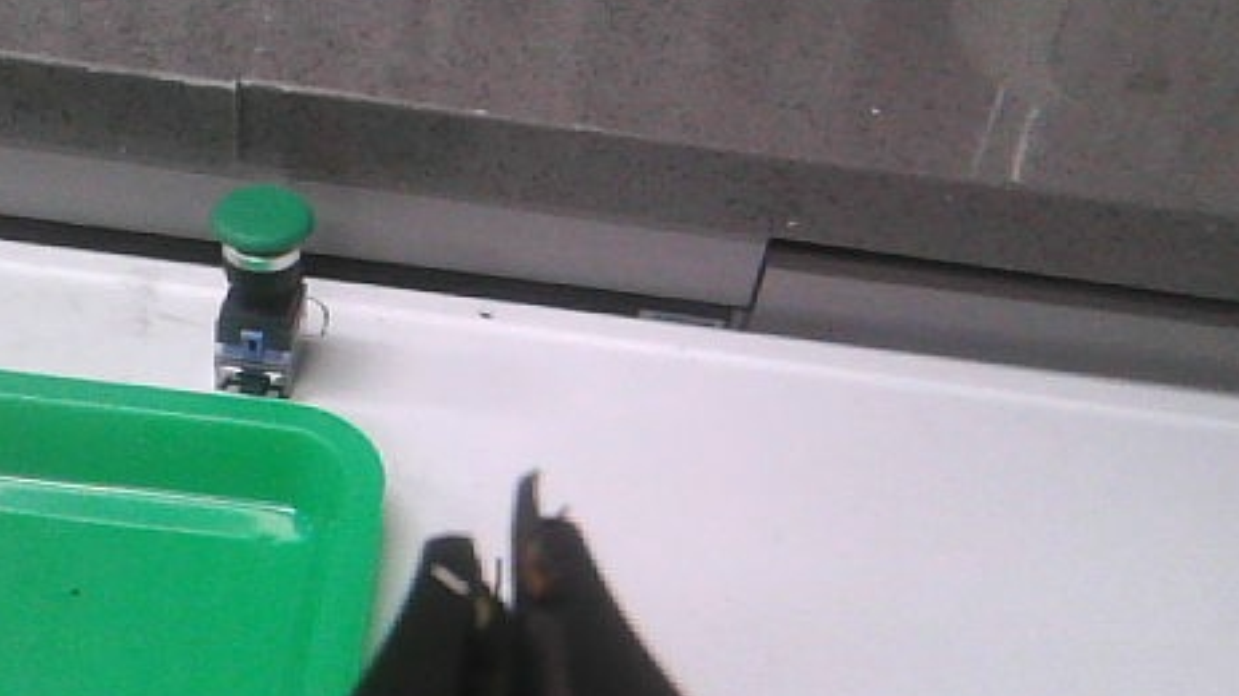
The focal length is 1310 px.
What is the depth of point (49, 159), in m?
0.558
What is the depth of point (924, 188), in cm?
52.7
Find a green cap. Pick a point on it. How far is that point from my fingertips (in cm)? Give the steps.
Where the fingertips would meet: pixel (514, 633), depth ≈ 11.7 cm
Green cap: pixel (260, 220), depth ≈ 48.3 cm
Ahead = object depth - fingertip depth = 48.3 - 11.7 = 36.6 cm
Right of the fingertips ≈ -8.4 cm
Down from the fingertips ≈ -5.1 cm
Total distance = √(ahead² + right² + down²) = √(36.6² + (-8.4)² + (-5.1)²) = 37.9 cm
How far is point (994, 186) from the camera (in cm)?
52.6
